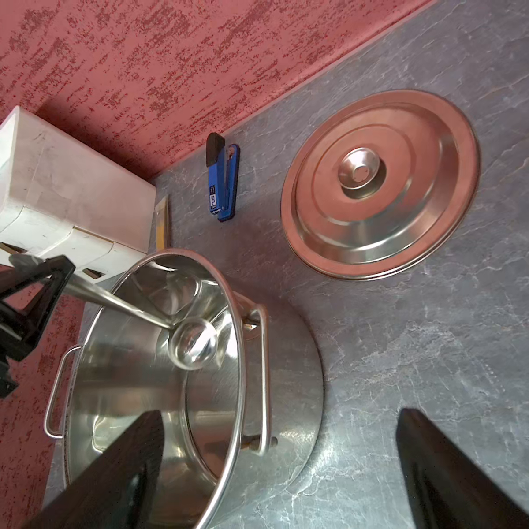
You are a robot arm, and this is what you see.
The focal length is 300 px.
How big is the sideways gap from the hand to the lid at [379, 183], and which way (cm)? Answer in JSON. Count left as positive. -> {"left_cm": -12.9}
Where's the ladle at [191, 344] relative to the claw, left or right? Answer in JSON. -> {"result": "left"}
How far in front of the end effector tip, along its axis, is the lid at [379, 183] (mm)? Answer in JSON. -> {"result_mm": 315}
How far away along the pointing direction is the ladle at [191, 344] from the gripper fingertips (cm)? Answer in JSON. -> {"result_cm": 27.7}
